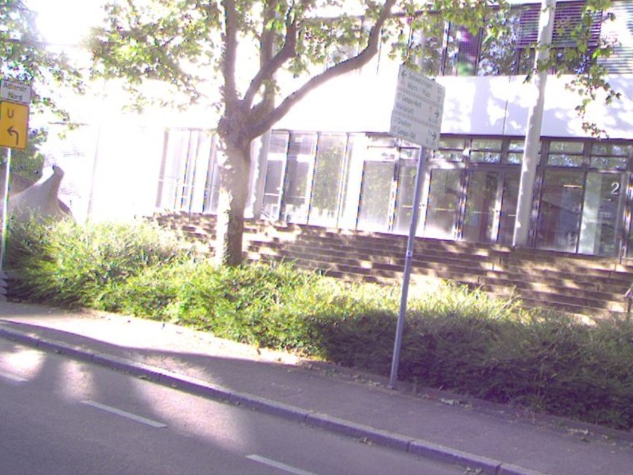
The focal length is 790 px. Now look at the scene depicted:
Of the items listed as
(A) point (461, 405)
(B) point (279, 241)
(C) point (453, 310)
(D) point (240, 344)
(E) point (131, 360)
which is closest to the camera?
(A) point (461, 405)

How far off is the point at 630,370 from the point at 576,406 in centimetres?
67

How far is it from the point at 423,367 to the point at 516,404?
1.24 metres

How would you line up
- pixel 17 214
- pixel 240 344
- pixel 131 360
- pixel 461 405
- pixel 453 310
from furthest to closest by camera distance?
pixel 17 214
pixel 240 344
pixel 453 310
pixel 131 360
pixel 461 405

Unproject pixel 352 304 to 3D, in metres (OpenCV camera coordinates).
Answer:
(0.49, 0.86, 10.49)

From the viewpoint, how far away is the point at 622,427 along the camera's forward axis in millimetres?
7802

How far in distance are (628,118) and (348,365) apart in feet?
45.9

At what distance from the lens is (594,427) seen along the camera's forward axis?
7.86 metres

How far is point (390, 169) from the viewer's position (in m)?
26.7

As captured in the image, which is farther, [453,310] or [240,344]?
[240,344]

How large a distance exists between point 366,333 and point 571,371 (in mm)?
2651

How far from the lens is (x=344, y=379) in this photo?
9.53 metres

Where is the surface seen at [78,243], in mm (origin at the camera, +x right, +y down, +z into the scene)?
(-3770, 103, 13104)

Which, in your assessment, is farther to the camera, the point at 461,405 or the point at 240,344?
the point at 240,344

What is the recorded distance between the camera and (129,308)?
40.4 ft

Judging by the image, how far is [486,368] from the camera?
8.73 metres

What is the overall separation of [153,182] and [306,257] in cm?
1402

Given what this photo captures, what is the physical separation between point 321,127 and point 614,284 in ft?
44.0

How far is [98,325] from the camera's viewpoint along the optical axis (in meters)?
11.8

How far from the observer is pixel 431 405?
860 cm

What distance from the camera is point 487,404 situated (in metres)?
8.60

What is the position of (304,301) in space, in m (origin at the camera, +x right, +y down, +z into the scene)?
(-0.15, 0.82, 10.69)

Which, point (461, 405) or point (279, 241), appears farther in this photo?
point (279, 241)
